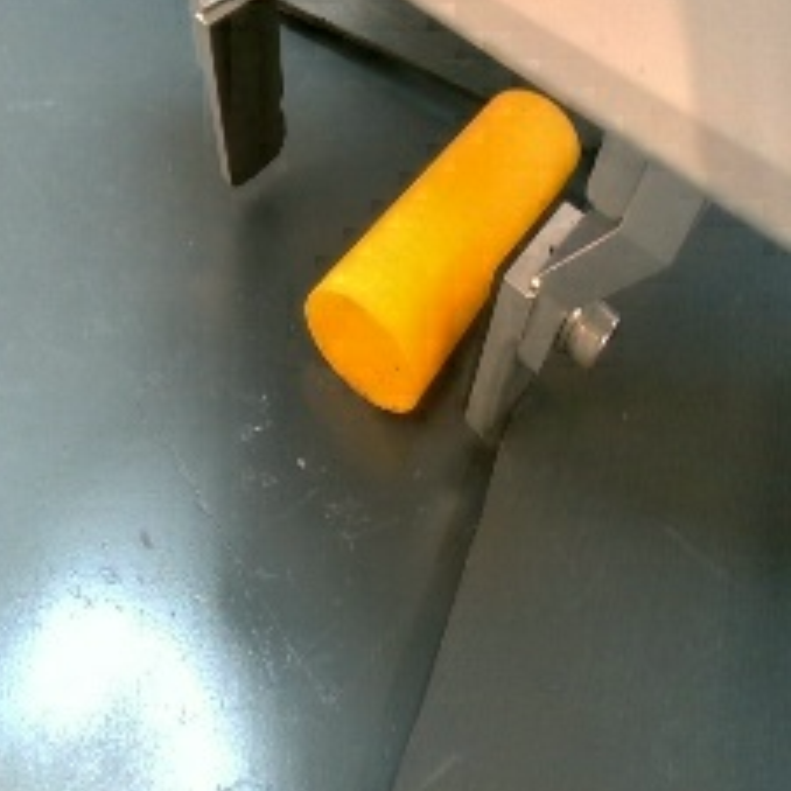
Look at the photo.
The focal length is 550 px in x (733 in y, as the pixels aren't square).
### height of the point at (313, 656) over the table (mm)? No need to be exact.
0

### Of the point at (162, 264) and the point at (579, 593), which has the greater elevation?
point at (579, 593)

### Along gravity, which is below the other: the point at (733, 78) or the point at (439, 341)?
point at (439, 341)

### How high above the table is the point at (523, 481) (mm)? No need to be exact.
16

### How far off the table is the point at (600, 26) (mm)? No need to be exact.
86

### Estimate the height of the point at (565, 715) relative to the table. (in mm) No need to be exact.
26

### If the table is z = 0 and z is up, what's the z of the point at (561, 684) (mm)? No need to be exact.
25

